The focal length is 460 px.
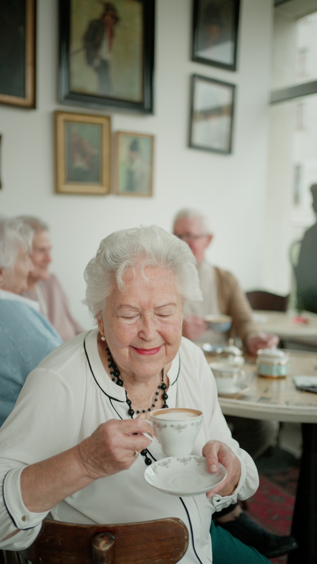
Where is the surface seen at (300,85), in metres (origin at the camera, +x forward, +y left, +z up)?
(4.31, -1.33, 1.84)

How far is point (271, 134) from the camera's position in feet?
15.6

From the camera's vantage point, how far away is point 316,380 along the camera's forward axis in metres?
1.94

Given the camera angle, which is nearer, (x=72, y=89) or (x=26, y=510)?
(x=26, y=510)

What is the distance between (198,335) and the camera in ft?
7.66

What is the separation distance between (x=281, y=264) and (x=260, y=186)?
86 cm

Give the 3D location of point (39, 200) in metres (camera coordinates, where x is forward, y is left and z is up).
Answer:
(3.20, 0.83, 0.57)

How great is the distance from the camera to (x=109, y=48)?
336 cm

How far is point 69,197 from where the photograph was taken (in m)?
3.35

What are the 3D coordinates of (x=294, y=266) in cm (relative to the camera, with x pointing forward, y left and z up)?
(454, -134, 15)

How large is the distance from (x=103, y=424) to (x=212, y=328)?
1.35 meters

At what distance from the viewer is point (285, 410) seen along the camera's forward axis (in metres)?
1.62

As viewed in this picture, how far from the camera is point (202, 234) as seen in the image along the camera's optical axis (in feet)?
9.86

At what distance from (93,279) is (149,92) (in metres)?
2.79

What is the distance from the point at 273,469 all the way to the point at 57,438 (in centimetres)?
224

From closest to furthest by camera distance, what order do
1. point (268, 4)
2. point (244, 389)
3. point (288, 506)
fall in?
point (244, 389)
point (288, 506)
point (268, 4)

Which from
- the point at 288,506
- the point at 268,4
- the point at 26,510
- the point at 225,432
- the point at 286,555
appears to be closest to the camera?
the point at 26,510

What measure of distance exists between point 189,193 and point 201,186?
5.9 inches

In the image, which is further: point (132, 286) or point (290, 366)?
point (290, 366)

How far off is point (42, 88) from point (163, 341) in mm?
2530

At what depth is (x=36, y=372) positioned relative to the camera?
1150mm

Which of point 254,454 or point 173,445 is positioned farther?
point 254,454

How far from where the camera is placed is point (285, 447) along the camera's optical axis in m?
3.36
